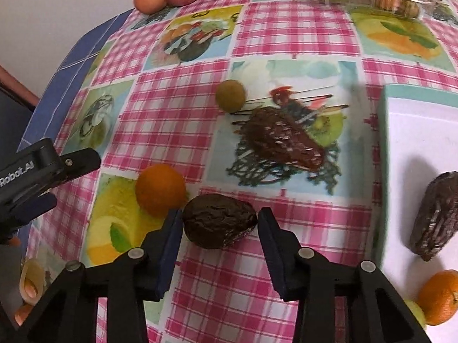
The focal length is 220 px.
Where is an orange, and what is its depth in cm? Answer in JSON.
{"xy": [159, 186], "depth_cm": 13.8}
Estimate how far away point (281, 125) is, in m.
0.123
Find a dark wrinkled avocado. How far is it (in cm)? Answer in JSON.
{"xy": [216, 219], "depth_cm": 11.2}
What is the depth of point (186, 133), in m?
0.182
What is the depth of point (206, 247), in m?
0.117
